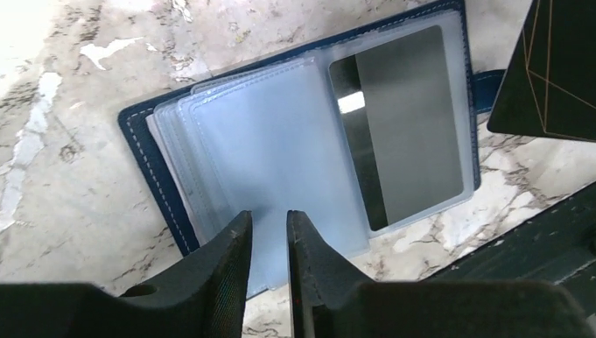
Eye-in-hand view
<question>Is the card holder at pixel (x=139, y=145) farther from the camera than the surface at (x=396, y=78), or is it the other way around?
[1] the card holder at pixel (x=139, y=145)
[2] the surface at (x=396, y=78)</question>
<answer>[2] the surface at (x=396, y=78)</answer>
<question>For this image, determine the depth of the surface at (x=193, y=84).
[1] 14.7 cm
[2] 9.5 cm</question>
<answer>[1] 14.7 cm</answer>
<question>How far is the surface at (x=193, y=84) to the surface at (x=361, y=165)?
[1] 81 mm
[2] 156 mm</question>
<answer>[1] 81 mm</answer>
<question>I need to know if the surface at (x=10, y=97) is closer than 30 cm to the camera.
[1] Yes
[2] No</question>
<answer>[1] Yes</answer>
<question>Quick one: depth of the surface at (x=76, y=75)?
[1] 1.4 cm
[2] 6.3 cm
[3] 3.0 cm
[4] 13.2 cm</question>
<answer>[4] 13.2 cm</answer>
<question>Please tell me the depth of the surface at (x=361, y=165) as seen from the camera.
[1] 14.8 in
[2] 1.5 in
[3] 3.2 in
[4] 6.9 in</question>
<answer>[4] 6.9 in</answer>
